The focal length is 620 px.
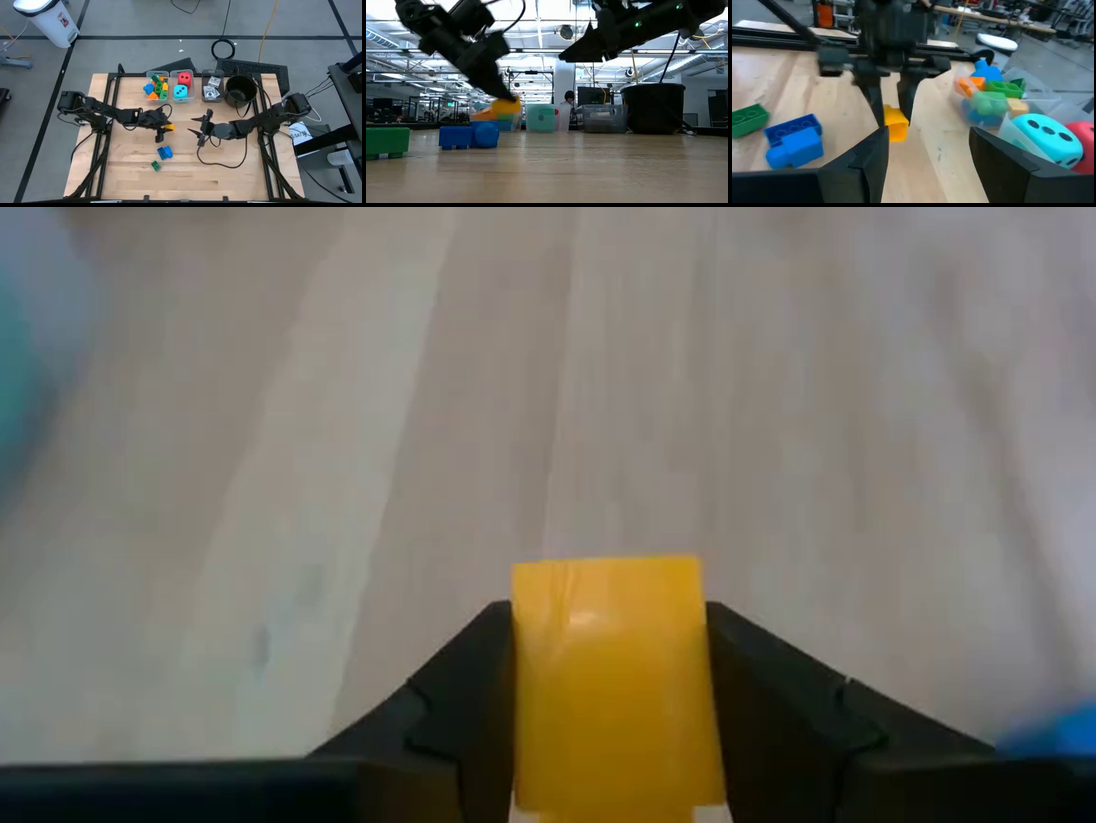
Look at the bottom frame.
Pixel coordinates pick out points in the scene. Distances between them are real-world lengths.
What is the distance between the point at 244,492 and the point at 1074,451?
258mm

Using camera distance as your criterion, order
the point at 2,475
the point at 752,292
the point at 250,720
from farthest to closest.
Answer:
the point at 752,292, the point at 2,475, the point at 250,720

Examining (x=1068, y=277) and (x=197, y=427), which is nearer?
(x=197, y=427)

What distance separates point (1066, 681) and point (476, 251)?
0.744 ft

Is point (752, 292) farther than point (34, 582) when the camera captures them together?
Yes

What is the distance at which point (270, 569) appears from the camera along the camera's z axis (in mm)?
167

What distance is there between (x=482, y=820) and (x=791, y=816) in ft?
0.117

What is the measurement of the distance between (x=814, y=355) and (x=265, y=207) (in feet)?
0.702

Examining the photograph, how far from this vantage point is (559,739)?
9.0 cm

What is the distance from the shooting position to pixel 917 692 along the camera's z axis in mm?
157

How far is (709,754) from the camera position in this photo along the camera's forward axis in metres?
0.088

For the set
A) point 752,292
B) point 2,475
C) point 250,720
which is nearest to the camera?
point 250,720

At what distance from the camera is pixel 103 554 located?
16.8cm

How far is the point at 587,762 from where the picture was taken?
0.089 metres

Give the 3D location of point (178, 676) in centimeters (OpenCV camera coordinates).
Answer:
(-9.3, 4.1, 15.3)

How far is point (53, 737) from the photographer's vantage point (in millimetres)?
145

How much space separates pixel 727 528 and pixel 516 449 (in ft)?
0.221

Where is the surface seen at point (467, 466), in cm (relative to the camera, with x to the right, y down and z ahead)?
(-2.4, -1.5, 18.5)

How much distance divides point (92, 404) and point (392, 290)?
10.3 cm

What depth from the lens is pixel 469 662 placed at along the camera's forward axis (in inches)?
3.17

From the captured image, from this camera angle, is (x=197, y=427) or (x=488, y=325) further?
(x=488, y=325)

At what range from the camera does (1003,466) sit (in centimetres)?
19.2

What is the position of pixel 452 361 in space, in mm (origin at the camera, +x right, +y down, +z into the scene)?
(-32, -51, 204)
